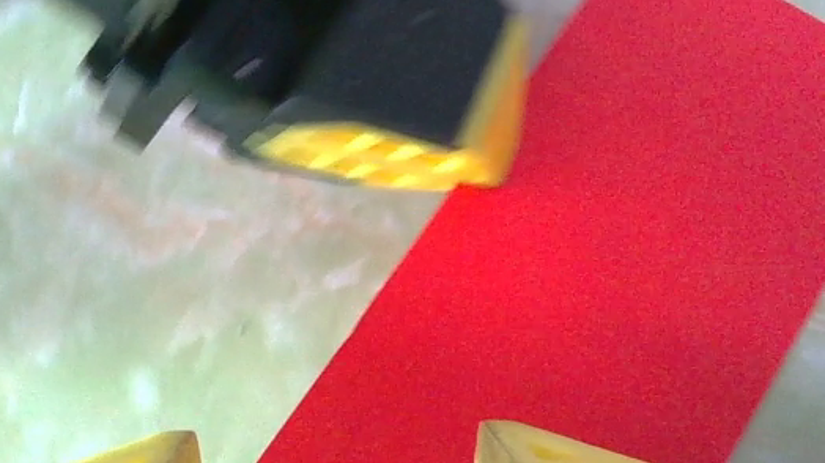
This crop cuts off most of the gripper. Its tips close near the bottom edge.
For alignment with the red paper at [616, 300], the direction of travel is right.
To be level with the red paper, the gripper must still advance 60 millimetres.
